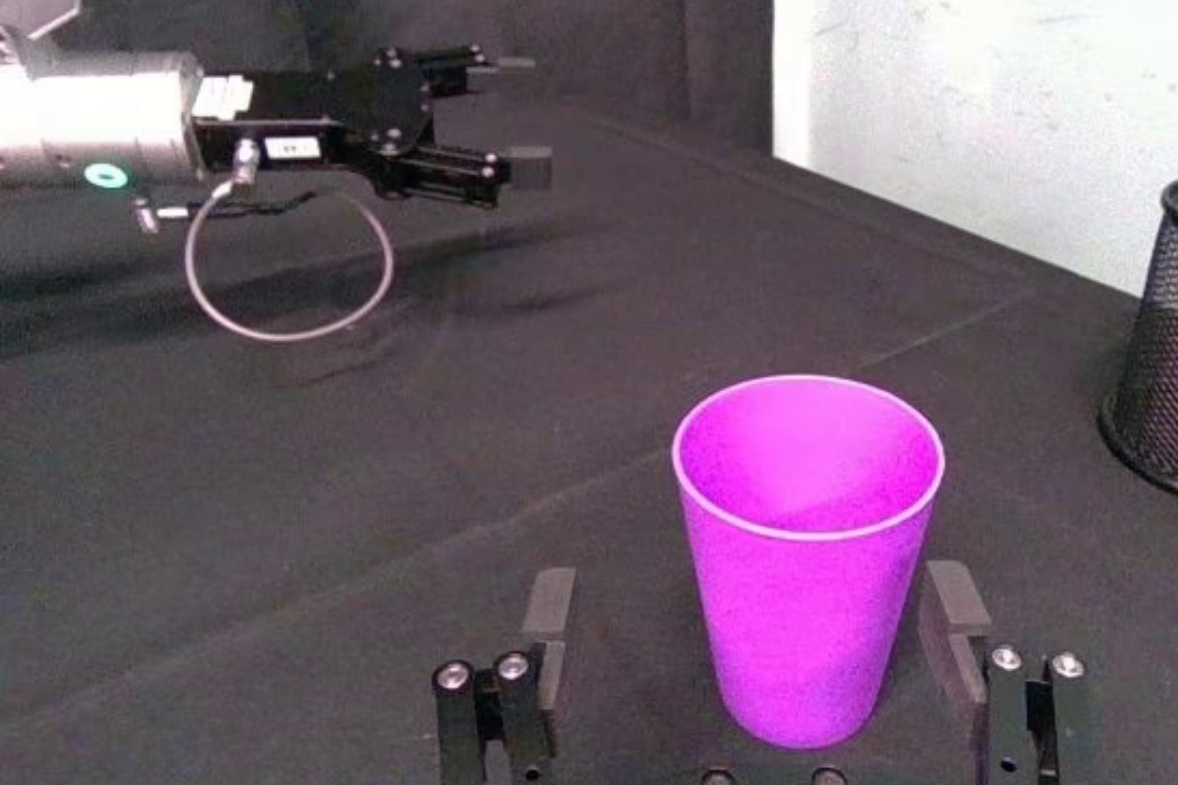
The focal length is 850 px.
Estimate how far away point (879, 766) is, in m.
0.216
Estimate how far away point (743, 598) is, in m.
0.192
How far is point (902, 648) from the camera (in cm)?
24.8
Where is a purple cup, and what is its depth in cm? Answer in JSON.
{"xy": [810, 546], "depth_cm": 17.4}
